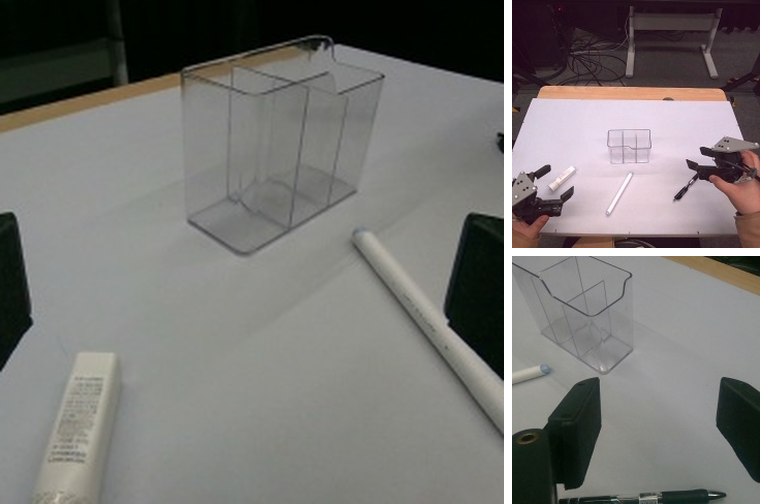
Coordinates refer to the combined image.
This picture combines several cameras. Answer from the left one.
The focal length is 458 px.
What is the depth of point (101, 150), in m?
0.413
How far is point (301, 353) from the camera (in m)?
0.226
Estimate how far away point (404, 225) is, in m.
0.313
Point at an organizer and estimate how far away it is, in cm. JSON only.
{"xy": [280, 144], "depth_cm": 25.3}
